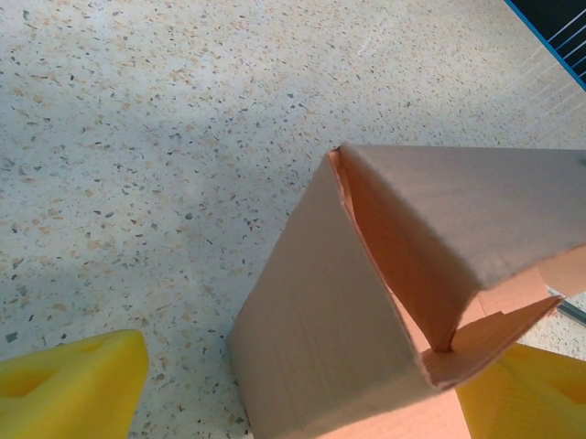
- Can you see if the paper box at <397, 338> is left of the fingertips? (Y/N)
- N
